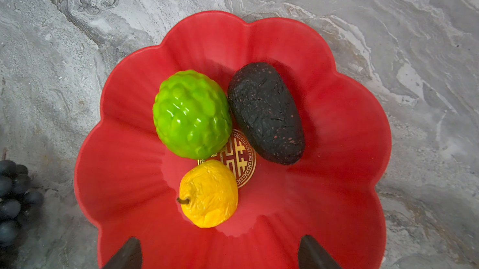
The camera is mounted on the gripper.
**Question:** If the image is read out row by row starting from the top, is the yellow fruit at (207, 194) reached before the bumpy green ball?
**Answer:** no

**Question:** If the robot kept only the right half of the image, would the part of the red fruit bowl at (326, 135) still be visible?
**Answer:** yes

